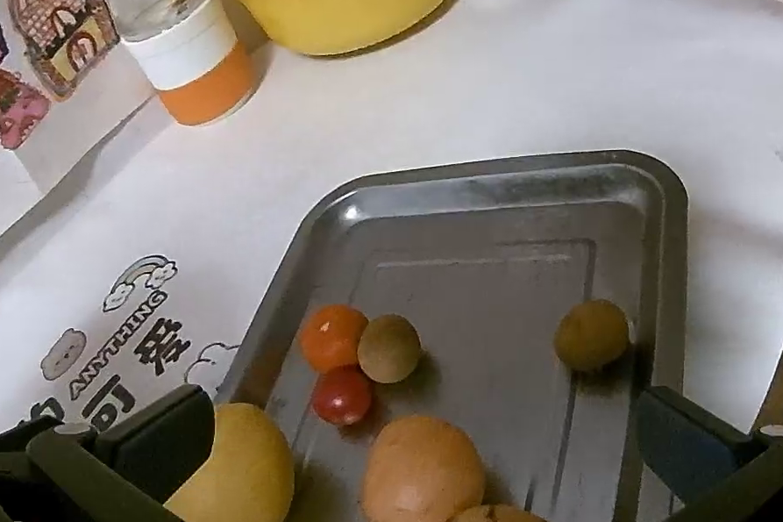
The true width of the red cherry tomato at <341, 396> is 0.03 m.
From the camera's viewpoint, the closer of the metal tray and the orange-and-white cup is the metal tray.
